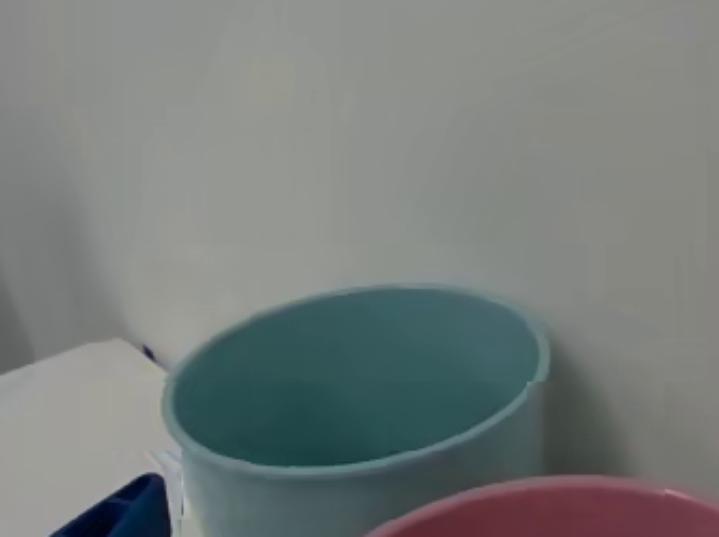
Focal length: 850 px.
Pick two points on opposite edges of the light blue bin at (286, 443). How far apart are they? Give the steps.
Actual span ≈ 16.7 cm
Opposite edges: (197, 517), (523, 315)
Span in pixels = √((523 − 197)² + (517 − 315)²) = 384 px
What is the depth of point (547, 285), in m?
0.400
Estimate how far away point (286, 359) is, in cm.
43.7
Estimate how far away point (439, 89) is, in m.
0.414
